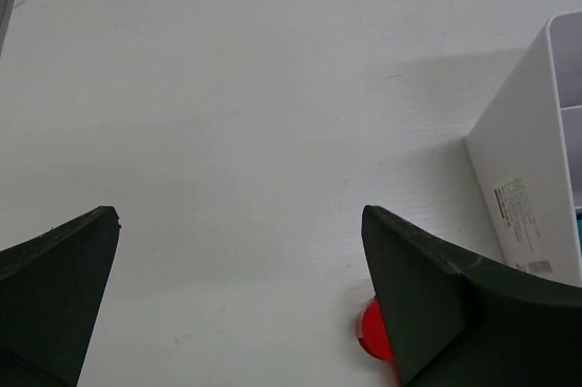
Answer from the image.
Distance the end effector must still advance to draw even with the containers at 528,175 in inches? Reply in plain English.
Roughly 3.0 inches.
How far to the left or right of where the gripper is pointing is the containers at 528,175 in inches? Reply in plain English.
About 7.1 inches to the right.
